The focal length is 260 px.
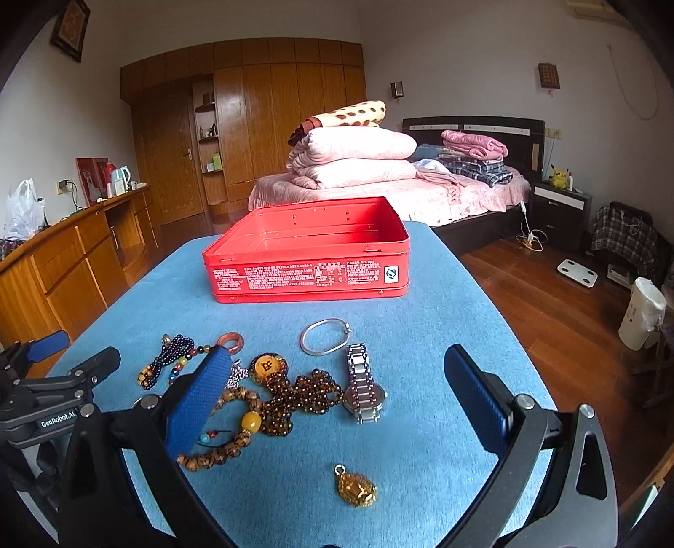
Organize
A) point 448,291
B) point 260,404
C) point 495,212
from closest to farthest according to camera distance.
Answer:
point 260,404 → point 448,291 → point 495,212

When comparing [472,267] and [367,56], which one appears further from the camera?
[367,56]

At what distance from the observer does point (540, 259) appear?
4.560 ft

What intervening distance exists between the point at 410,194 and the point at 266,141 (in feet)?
9.03

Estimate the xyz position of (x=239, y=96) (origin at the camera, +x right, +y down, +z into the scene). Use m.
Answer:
(-1.308, -2.399, 2.651)

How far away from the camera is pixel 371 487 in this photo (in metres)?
0.11

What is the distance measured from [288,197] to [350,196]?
48.7 cm

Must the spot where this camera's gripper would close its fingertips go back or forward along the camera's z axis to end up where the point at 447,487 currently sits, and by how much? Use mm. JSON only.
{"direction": "back", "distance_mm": 22}

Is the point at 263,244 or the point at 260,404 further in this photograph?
the point at 263,244

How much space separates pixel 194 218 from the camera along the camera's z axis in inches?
130.46

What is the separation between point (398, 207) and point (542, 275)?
1031 millimetres

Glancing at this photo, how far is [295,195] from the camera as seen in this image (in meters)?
1.35

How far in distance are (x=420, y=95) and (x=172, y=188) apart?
3.71 metres

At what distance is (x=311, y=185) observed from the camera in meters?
1.25

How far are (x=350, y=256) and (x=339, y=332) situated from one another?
0.08m

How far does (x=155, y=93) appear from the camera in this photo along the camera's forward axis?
226.2cm

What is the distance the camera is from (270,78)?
2701 millimetres

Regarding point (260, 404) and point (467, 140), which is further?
point (467, 140)

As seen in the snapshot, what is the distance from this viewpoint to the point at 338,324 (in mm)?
261

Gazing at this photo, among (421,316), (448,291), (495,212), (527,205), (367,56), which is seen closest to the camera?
(421,316)

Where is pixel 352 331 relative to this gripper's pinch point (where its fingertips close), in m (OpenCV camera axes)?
(0.013, 0.017, 0.120)

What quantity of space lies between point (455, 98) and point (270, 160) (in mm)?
2508

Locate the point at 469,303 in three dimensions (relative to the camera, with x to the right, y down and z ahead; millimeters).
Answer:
(151, 30, 268)

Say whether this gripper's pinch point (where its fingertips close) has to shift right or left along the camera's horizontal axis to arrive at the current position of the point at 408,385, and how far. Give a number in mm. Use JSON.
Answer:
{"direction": "right", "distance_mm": 54}

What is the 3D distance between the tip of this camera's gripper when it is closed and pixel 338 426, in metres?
0.07

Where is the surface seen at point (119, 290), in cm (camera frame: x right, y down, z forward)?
(-118.2, 7.5, 103.0)

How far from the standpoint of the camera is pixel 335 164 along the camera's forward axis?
121.3 centimetres
